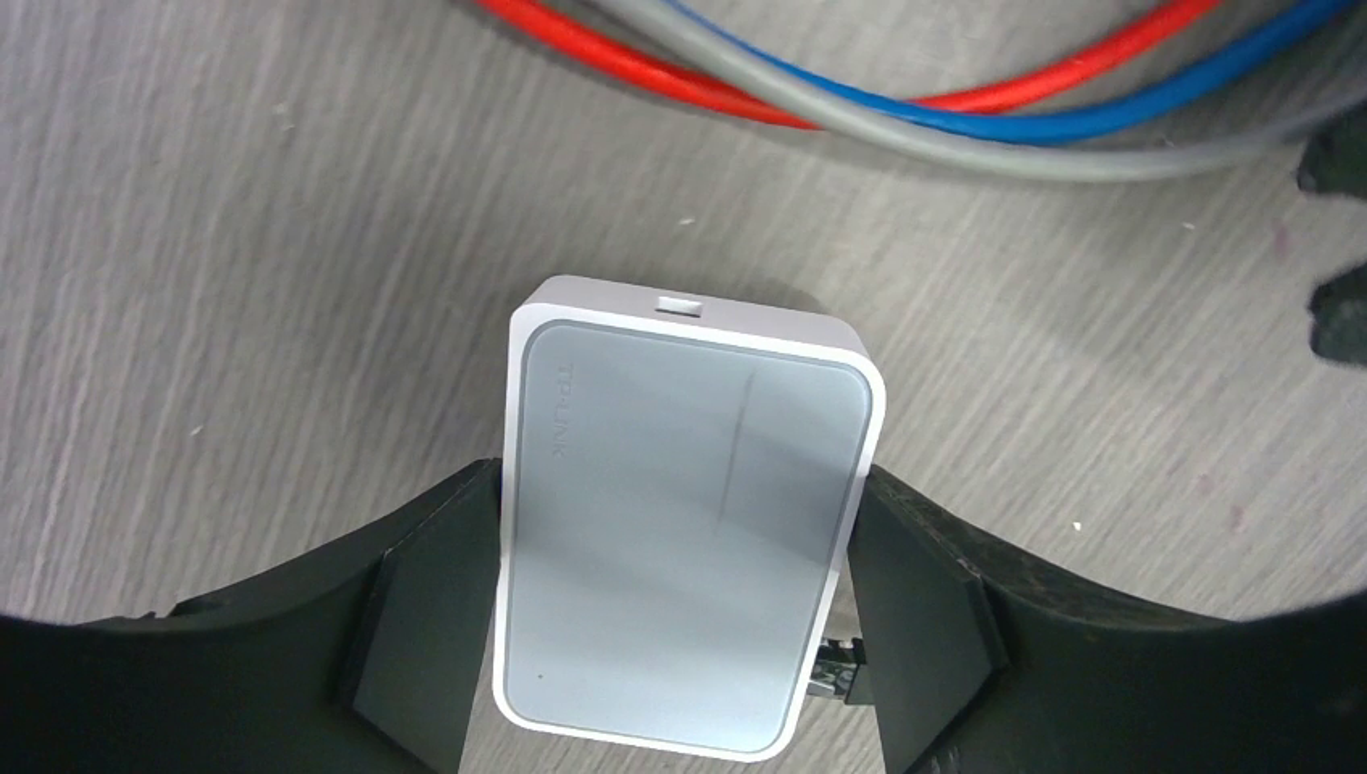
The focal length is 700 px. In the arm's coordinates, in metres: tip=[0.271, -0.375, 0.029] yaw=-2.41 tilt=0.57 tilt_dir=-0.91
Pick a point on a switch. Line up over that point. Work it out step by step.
Switch: at (685, 531)
Going straight down, the gripper lands at: (668, 474)
Offset right in the image ~ 0.003 m
Offset up in the image ~ -0.007 m
Image right, in the arm's axes = (cos(yaw), sin(yaw)) = (cos(-2.41), sin(-2.41)) = (-0.744, -0.668)
Image up, in the arm's axes = (-sin(yaw), cos(yaw)) = (0.668, -0.744)
Move = offset right * image right + offset up * image up = 0.003 * (-0.744, -0.668) + (-0.007) * (0.668, -0.744) = (-0.007, 0.003) m
Target = tip + move = (0.271, -0.375) + (-0.007, 0.003) = (0.264, -0.372) m
Length of the move = sqrt((-0.007)**2 + 0.003**2) = 0.008 m
Already lined up (within 0.02 m)? 0.008 < 0.02, so yes
